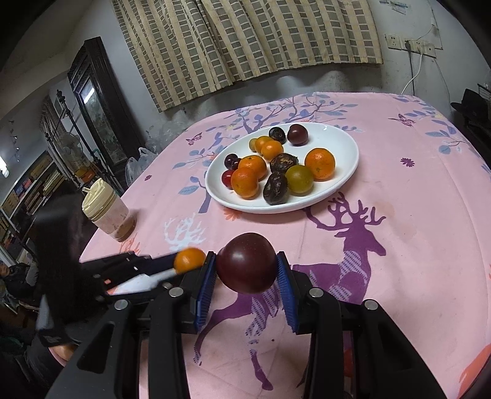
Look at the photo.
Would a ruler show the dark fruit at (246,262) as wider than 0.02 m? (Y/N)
Y.
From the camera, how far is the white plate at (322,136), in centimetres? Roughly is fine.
32 cm.
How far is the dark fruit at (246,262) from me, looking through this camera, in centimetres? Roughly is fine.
10 cm.
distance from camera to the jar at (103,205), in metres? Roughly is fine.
0.28 m.
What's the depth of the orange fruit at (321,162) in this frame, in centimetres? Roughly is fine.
23 cm.
